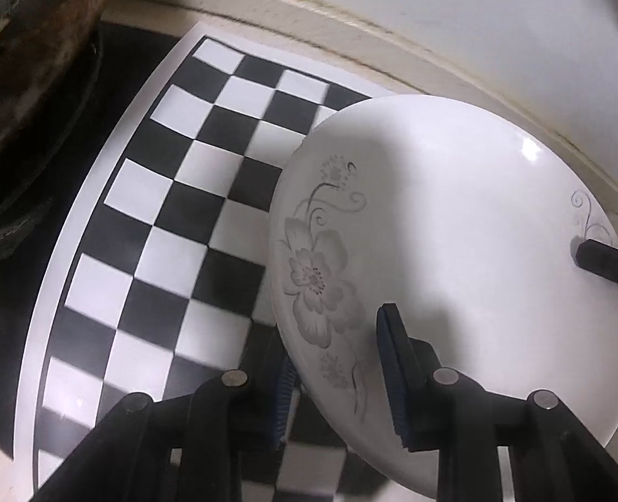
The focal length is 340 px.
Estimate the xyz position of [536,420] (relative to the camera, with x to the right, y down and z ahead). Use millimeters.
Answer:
(51, 41, 57)

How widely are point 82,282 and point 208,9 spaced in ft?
0.942

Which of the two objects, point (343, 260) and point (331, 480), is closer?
point (343, 260)

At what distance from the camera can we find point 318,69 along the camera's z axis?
0.282 meters

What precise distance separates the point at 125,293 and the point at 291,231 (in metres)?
0.138

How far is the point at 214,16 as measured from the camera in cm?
27.2

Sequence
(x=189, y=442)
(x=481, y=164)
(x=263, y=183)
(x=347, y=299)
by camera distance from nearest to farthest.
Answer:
(x=189, y=442), (x=347, y=299), (x=481, y=164), (x=263, y=183)

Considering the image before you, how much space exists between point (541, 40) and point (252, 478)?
44.3 cm

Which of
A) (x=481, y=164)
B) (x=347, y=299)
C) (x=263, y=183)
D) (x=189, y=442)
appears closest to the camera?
(x=189, y=442)

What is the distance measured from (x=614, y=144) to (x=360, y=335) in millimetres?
434

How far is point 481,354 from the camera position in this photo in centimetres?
15.1

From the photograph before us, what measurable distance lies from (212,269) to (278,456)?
0.428 ft

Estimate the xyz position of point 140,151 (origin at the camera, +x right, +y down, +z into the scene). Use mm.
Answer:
(-124, -69, 214)

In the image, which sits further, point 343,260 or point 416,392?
point 343,260

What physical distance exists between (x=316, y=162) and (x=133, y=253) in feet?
0.467

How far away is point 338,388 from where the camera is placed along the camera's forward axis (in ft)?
0.362

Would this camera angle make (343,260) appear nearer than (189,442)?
No

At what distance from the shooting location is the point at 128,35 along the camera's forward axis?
0.240 m

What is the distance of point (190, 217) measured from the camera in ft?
0.716

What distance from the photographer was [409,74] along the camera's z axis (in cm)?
30.2

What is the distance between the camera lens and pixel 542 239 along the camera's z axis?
17.9 cm

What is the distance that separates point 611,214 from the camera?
1.163 feet

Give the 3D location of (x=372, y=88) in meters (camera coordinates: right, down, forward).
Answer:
(0.059, -0.156, 0.292)
